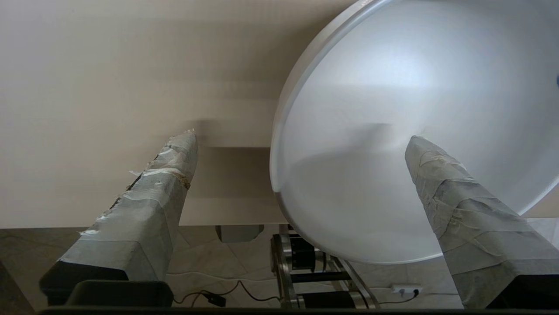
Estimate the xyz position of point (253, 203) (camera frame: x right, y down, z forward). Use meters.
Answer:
(-0.018, 0.029, 0.195)

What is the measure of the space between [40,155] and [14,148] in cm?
1.3

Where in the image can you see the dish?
(393, 87)

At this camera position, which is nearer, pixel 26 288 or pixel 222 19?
pixel 222 19

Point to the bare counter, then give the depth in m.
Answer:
(108, 87), 0.144 m

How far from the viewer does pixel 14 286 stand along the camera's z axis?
154.9 cm

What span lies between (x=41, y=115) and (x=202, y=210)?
0.339 feet

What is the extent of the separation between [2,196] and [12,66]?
8.7 centimetres

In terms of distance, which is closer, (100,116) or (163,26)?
(163,26)

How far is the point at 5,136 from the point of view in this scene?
0.153 m

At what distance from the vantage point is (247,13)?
0.435ft

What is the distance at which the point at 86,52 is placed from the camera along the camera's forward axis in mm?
135

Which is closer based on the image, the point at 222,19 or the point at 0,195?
the point at 222,19

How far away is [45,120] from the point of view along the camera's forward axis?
0.150 metres

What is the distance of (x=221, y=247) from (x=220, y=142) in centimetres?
144.5

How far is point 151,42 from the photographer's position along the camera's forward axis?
135 millimetres

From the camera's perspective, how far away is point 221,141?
167mm

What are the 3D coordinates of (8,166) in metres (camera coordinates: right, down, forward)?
(-0.156, 0.003, 0.162)

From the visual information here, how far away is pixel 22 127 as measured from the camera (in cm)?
15.1
